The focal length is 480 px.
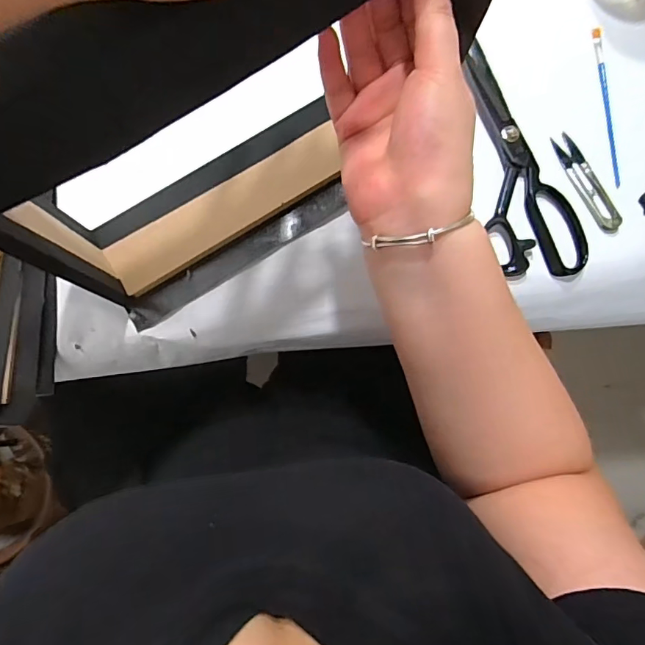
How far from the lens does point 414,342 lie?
30.5 centimetres

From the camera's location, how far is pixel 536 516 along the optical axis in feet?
0.98

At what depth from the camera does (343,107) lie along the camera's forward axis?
299 mm

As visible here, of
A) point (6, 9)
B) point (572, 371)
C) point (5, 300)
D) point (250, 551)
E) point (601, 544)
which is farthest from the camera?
point (572, 371)

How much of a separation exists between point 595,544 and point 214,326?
328 mm

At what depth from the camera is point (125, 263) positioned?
0.43 metres

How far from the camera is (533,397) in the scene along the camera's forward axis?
0.32 metres

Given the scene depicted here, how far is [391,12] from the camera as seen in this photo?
11.12 inches

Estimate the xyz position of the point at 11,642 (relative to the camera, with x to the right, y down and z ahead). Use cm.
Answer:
(-12.2, 12.6, 19.0)

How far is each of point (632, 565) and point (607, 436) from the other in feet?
3.32

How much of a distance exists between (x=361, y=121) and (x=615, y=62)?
337mm

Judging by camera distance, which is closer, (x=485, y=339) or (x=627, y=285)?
(x=485, y=339)

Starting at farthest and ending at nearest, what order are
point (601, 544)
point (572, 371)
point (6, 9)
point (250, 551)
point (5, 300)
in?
point (572, 371) > point (5, 300) > point (601, 544) > point (250, 551) > point (6, 9)

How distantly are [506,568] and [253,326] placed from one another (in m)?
0.28

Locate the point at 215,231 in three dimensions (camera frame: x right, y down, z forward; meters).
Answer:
(-0.098, -0.083, 0.442)

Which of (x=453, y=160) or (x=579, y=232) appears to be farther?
(x=579, y=232)

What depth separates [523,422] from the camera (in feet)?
1.02

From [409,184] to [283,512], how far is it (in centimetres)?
19.2

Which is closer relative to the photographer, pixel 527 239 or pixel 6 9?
pixel 6 9

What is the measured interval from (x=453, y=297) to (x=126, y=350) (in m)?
0.30

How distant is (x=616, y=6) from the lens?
47.6 cm

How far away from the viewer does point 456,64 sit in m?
0.26

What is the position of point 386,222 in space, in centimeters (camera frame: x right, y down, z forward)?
(3.6, -5.7, 27.4)
